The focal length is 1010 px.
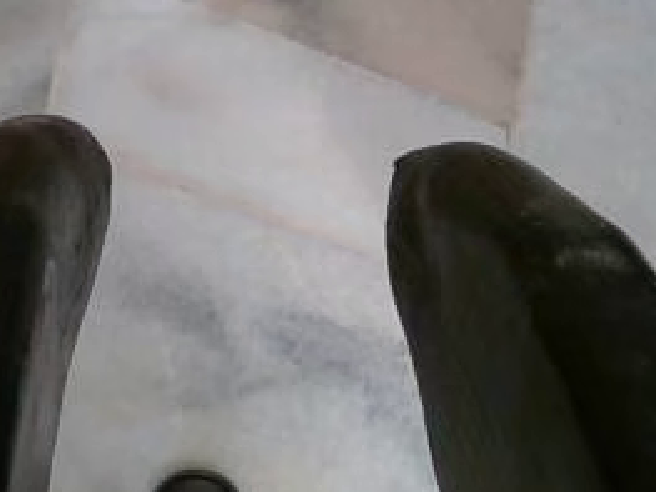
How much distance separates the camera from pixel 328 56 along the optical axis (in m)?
0.695

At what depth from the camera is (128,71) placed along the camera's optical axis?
0.676 meters

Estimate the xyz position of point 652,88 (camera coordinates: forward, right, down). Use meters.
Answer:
(0.726, 0.220, -0.112)

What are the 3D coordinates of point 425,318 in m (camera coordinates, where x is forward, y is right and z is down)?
(0.094, 0.008, 0.006)

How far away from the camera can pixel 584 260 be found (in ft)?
0.249

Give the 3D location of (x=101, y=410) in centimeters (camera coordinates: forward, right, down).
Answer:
(65.6, -15.1, 10.7)

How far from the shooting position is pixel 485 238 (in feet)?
0.268

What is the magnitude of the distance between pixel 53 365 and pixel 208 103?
0.619m

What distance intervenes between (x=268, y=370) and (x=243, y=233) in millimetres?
91

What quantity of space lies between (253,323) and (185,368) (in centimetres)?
5.3

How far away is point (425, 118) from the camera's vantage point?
2.300ft

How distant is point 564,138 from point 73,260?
66.2 centimetres

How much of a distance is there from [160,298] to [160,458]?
10.2cm

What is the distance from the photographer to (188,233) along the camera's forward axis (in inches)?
26.47

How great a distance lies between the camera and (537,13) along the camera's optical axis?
0.718 meters

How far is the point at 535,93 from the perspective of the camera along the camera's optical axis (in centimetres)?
71.4

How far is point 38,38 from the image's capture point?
67.1cm
